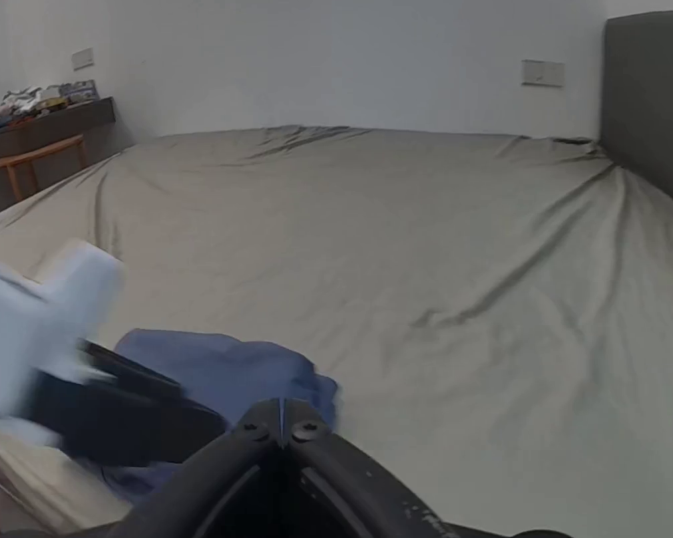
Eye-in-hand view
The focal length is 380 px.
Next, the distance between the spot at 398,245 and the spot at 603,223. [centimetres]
About 51.6cm.
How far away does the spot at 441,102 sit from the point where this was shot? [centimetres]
About 132.5cm.
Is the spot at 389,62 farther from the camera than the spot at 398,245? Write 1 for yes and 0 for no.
1
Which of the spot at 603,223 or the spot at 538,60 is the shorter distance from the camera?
The spot at 603,223.
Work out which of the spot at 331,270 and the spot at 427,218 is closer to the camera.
The spot at 331,270.
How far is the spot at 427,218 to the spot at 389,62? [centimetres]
About 85.0cm.
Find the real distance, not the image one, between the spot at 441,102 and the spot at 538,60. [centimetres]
About 42.4cm.
